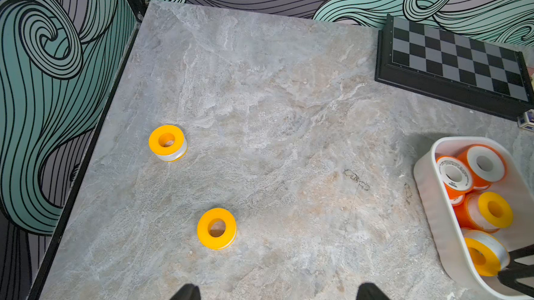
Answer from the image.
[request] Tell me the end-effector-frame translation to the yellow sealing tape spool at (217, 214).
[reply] The fingertips will meet the yellow sealing tape spool at (217, 214) after a gripper-frame move of 0.101m to the left, 0.115m down and 0.206m forward.
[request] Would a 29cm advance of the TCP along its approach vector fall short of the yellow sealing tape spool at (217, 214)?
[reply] no
